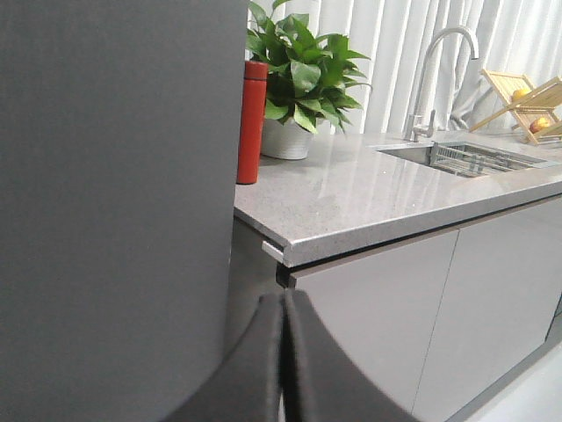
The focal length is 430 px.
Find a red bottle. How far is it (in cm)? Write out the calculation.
Location: (252, 123)
Endpoints: (247, 184), (257, 62)
Apparent size = sqrt((257 - 247)^2 + (184 - 62)^2) = 122 px
Actual size ≈ 23.5 cm
Depth = focal length * actual size / apparent size = 430 * 23.5 / 122 = 82.8 cm
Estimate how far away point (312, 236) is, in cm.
65.8
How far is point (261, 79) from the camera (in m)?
0.79
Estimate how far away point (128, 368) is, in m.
0.47
